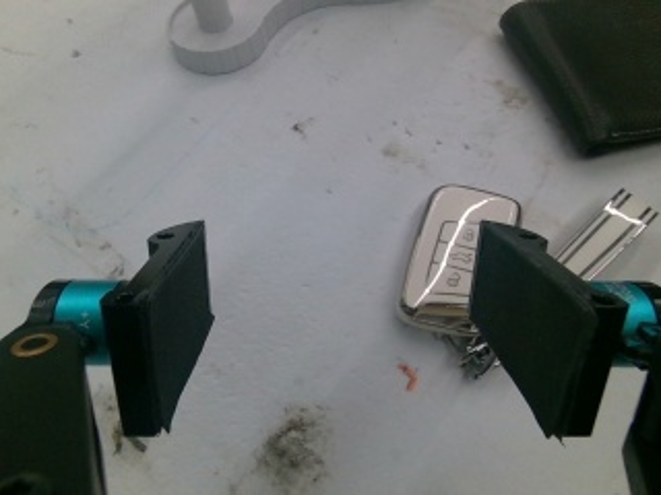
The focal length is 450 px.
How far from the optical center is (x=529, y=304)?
0.09 metres

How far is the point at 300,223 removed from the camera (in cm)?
21.1

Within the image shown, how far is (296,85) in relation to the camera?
249mm

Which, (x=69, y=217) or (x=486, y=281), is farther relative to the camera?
(x=69, y=217)

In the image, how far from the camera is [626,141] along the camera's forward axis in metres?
0.21

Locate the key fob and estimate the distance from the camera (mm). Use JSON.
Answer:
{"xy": [449, 256], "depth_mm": 184}

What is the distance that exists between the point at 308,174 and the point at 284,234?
35mm

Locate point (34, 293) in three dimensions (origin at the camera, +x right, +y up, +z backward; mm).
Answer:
(-136, -21, -197)

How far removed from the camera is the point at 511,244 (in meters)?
0.10

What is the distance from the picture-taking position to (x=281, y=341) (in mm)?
187

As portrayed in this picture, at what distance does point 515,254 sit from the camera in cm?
9.5

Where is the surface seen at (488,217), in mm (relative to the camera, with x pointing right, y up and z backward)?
(65, 12, -191)

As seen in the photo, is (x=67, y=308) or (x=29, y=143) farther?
(x=29, y=143)

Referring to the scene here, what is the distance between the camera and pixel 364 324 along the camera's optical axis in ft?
0.62

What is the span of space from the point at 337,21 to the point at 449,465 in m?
0.24

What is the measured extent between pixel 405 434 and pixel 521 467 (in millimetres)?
42

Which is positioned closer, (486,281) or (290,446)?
(486,281)

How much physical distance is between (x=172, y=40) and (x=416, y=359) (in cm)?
21.7
